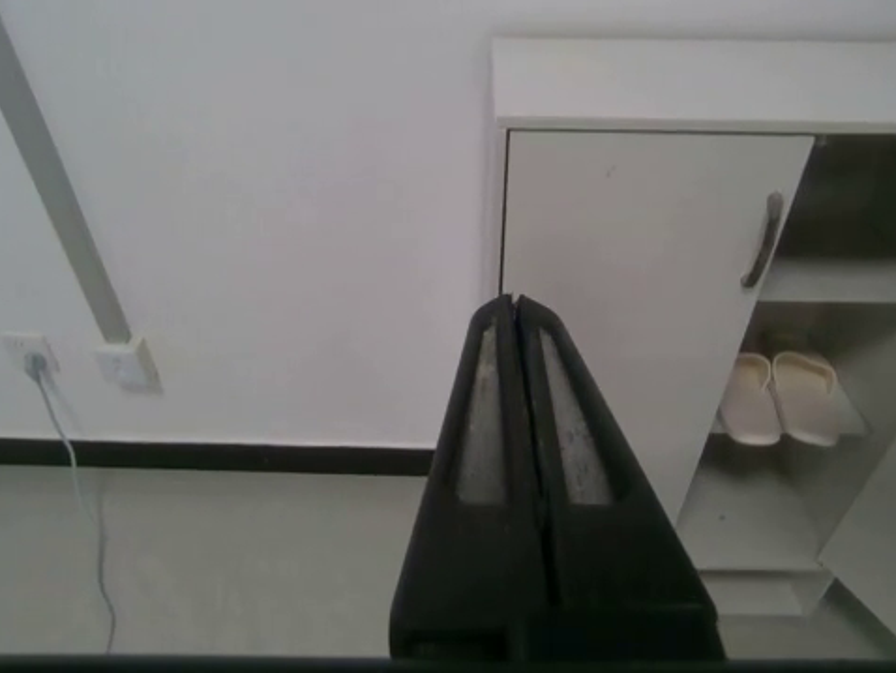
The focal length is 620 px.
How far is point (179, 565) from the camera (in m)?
0.992
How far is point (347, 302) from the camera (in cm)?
89.7
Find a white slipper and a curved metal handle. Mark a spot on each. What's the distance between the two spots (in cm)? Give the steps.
White slipper: at (801, 372), depth ≈ 81.4 cm
Curved metal handle: at (752, 276), depth ≈ 53.4 cm
Gap in the image plane ≈ 22.0 cm
Depth gap = 81.4 − 53.4 = 28.0 cm
Total distance = √(gap in the image plane² + depth gap²) = √(22.0² + 28.0²) = 35.6 cm
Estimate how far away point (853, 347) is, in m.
0.804
